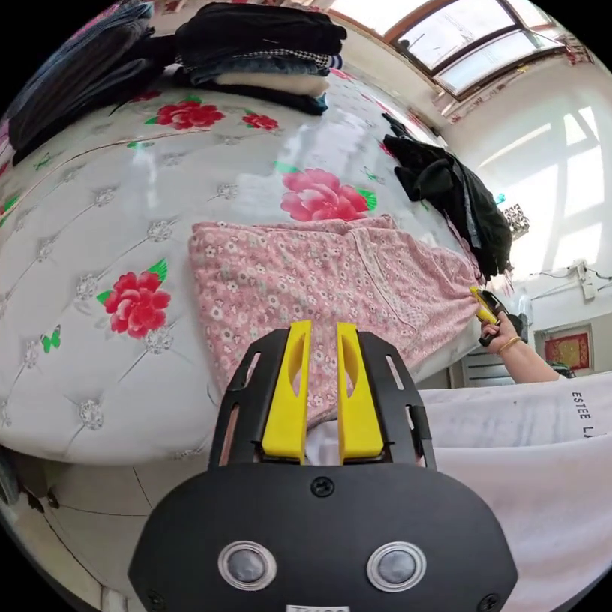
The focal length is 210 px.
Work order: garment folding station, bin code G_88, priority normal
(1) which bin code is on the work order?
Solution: The bin code is G_88.
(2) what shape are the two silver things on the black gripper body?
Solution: They're round.
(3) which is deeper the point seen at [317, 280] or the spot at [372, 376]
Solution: The point seen at [317, 280]
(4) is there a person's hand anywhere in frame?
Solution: Yes, on the right.
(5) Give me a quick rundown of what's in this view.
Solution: A gripper with yellow jaws is over a pink floral garment laid on a white surface printed with red flowers. Stacks of folded clothes sit at the back, with a dark heap of fabric to the right. A hand at the right holds another yellow-and-black tool at the garment's edge, and sunlight falls on the wall.
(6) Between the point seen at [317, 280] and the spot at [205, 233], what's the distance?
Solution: 18cm
